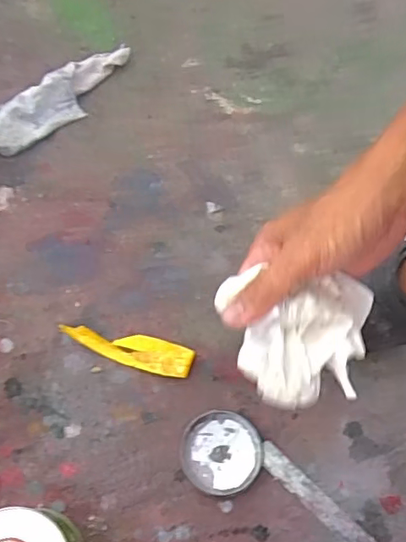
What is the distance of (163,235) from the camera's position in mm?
621

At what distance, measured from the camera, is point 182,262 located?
0.61 meters

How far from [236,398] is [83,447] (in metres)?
0.16

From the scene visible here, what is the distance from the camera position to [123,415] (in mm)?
536

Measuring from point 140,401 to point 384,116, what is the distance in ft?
1.47

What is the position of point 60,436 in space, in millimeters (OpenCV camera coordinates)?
(-142, 166, 527)

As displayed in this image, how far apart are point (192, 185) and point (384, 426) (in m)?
0.34

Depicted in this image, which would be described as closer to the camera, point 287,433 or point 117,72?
point 287,433

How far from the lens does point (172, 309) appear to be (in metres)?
0.58

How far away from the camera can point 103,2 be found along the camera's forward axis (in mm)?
791

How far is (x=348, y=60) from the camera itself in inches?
28.64

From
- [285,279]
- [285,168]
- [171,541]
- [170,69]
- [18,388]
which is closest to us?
[285,279]

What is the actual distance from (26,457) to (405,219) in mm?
407

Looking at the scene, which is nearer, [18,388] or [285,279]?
[285,279]

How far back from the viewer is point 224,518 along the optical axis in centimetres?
49.9

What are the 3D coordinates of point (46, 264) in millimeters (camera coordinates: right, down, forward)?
(-180, -5, 618)

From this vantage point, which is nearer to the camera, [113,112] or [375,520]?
[375,520]

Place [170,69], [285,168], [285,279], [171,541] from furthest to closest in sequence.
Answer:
[170,69]
[285,168]
[171,541]
[285,279]

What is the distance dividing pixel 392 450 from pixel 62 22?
69.1 centimetres

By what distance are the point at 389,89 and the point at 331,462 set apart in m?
0.46

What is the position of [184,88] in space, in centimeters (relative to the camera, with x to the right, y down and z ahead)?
(-2.5, -23.3, 71.6)

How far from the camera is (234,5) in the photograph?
2.536 feet

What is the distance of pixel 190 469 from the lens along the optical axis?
0.51 metres
